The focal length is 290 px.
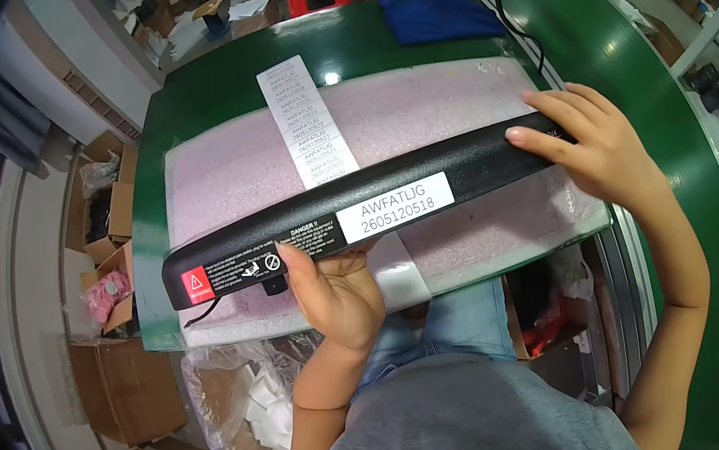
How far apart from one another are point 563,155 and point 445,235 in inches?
7.54

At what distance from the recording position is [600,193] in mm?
159

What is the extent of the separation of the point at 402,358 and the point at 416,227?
0.925 feet

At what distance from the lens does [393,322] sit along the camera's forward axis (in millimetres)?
553

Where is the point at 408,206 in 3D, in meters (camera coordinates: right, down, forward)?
(0.029, -0.011, 0.170)

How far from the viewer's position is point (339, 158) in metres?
0.374

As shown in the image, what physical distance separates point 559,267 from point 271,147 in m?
1.053

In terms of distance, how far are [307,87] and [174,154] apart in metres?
0.277

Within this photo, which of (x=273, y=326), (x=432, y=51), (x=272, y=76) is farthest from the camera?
(x=432, y=51)

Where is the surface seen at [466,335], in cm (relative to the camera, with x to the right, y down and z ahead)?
(20.7, 22.0, 50.6)

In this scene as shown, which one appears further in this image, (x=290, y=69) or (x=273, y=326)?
(x=290, y=69)

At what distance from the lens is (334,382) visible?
23.2 cm

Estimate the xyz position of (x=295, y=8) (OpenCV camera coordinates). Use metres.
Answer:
(-0.426, -1.282, 1.321)

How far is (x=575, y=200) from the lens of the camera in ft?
1.056

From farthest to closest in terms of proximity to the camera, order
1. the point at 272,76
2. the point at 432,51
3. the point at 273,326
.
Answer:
the point at 432,51 > the point at 272,76 > the point at 273,326

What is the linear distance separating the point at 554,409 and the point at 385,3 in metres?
0.704

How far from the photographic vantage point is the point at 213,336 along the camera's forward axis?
348mm

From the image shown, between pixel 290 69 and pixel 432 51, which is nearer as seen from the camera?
pixel 290 69

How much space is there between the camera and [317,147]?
0.380m

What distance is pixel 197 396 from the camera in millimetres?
683

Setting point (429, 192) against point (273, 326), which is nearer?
point (429, 192)

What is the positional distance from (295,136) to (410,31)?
301 mm

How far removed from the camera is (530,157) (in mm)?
164
